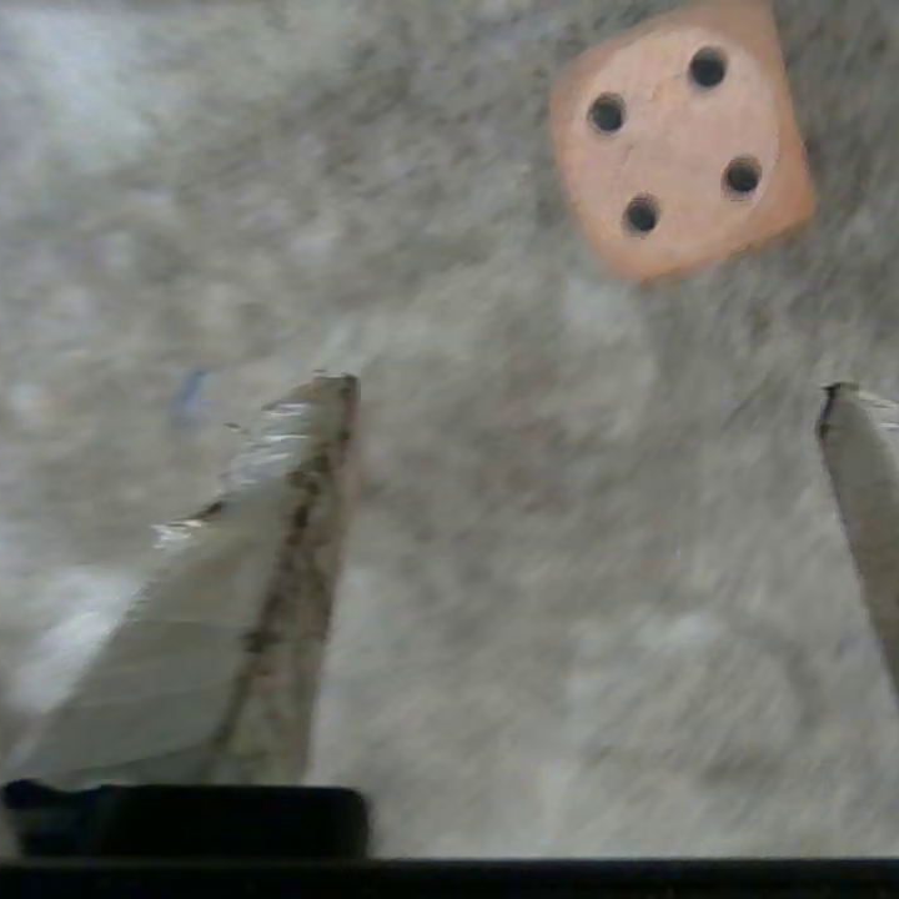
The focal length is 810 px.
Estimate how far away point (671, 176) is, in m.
0.158
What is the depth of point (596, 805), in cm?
29.1
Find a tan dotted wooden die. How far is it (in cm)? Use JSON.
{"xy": [678, 145], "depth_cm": 15.6}
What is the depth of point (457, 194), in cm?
22.9
